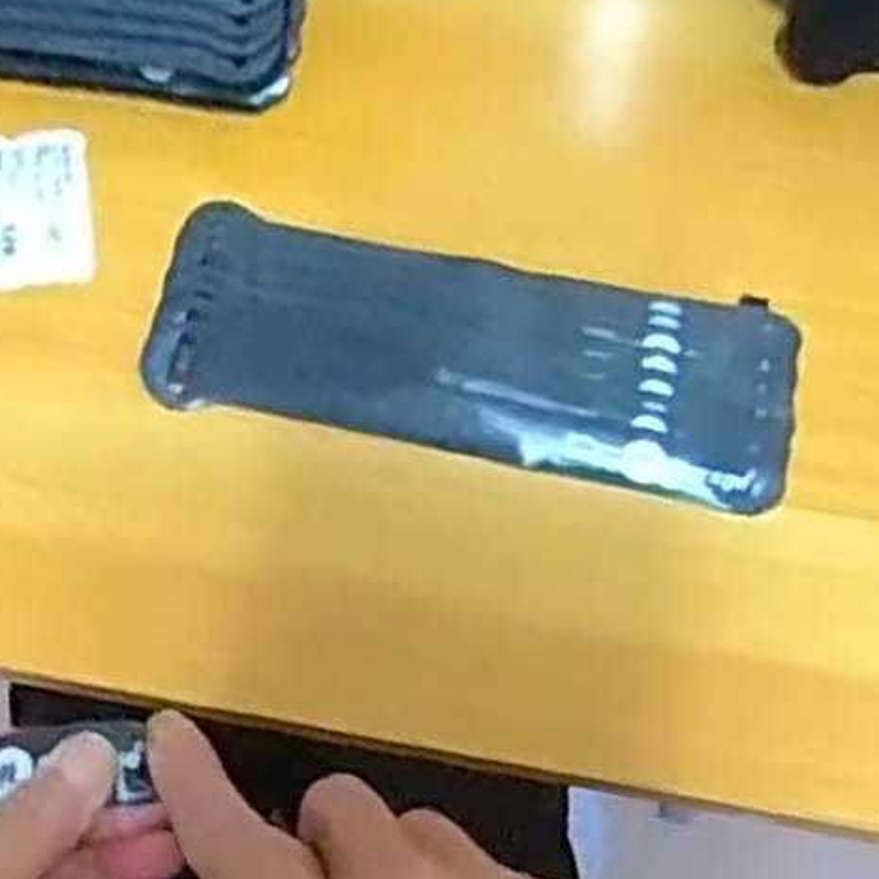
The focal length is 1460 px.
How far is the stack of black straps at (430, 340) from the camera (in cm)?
46.1
